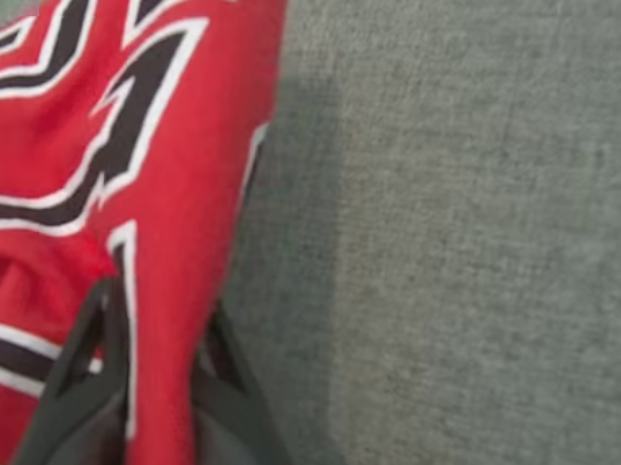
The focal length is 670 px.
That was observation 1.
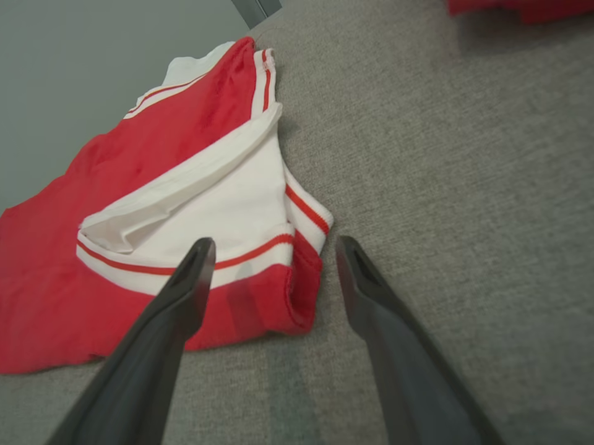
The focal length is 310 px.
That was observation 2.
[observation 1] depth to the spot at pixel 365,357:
119 millimeters
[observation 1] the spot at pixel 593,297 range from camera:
115 millimeters
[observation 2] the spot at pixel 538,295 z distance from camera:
83 millimeters
